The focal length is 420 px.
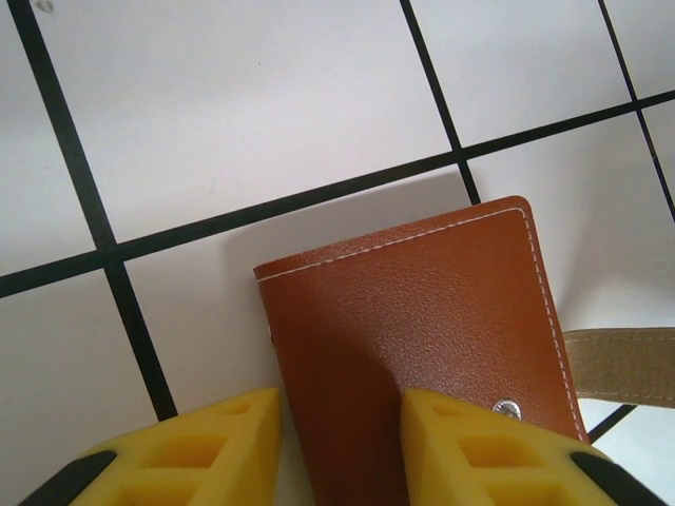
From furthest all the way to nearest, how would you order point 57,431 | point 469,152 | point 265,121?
point 469,152 → point 265,121 → point 57,431

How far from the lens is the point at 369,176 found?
0.11m

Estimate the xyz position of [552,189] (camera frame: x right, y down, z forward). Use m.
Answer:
(0.075, -0.023, 0.143)

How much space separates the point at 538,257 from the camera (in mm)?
110

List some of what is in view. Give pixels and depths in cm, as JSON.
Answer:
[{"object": "reddish-brown card holder", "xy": [421, 305], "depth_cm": 9.8}]

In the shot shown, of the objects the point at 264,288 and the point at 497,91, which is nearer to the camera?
the point at 264,288

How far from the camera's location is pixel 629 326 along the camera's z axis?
0.490 ft

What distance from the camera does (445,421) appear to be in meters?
0.07

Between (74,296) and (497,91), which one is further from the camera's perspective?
(497,91)

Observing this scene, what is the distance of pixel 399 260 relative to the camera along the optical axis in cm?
9.8

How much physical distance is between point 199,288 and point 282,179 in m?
0.03

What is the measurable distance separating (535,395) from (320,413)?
0.06m

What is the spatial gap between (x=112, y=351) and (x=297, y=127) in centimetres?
6.8

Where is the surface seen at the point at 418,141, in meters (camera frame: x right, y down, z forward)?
(0.024, -0.033, 0.123)

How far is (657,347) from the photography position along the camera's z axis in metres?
0.11

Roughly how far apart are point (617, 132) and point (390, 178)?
10.9cm

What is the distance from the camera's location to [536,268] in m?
0.11

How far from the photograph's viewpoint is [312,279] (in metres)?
0.09
